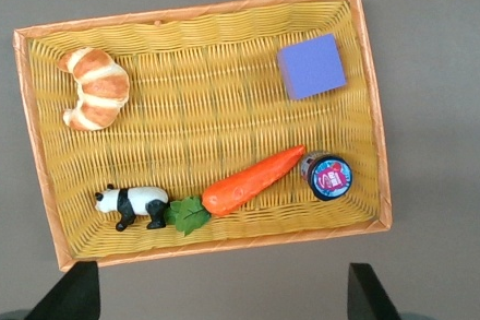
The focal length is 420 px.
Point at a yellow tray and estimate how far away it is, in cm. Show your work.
Position in the image: (186, 13)
Opposite edges: (33, 150), (381, 107)
Size in the image = √((381 − 33)² + (150 − 107)²) = 351 px
Actual size ≈ 39.9 cm
Distance = focal length × actual size ÷ size in the image = 420 × 39.9 ÷ 351 = 47.7 cm
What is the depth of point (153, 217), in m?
0.517
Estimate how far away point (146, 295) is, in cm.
55.8
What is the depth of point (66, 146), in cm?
51.8
